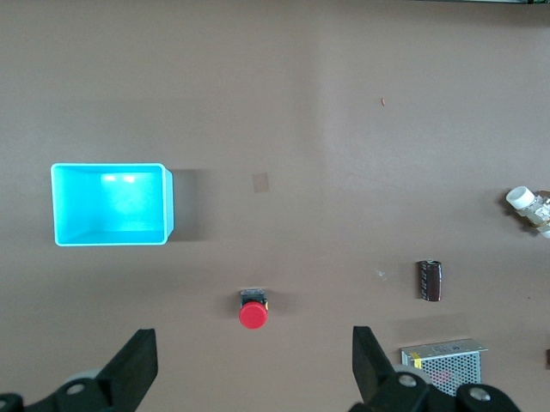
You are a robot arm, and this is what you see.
Input: What's the distance to the point at (39, 194) from the camera position? Use a full sentence.
Output: The range from the camera to the point at (39, 194) is 49.1 cm.
Input: What distance separates the point at (254, 19) from the camera? Use a full sentence.
Output: Measured from the camera, the point at (254, 19) is 49.5 cm away.
Input: What's the as-the-crow-flies distance from the point at (142, 336) to the point at (15, 47)? Use a full sentence.
Output: The Euclidean distance from the point at (142, 336) to the point at (15, 47) measures 53.9 cm.
Input: Measure the point at (328, 94) to the point at (89, 355), straight line. Use a full sentence.
Output: The point at (89, 355) lies at a distance from the point at (328, 94) of about 55.2 cm.
